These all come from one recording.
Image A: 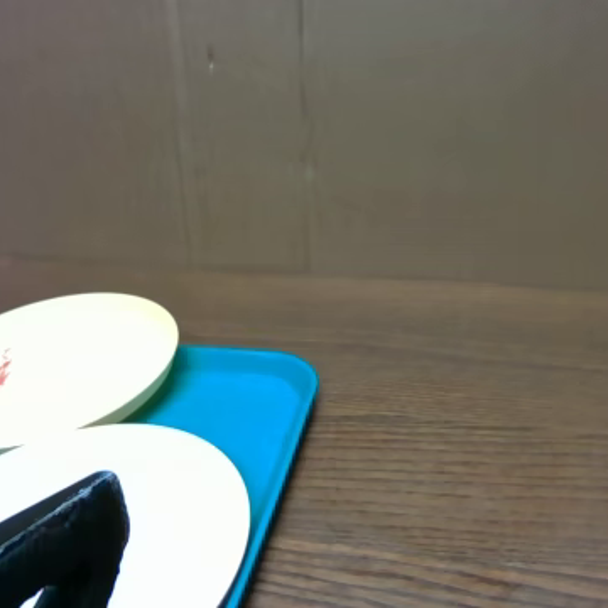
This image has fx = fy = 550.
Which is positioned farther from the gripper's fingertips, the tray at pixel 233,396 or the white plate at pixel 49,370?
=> The white plate.
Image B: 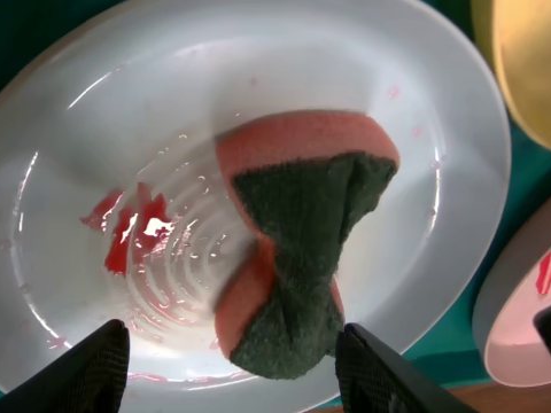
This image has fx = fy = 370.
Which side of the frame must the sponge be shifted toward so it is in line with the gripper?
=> Left.
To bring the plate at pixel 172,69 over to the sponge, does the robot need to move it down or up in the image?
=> Down.
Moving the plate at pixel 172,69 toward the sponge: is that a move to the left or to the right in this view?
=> Right.
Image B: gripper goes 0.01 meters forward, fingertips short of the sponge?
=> Yes.
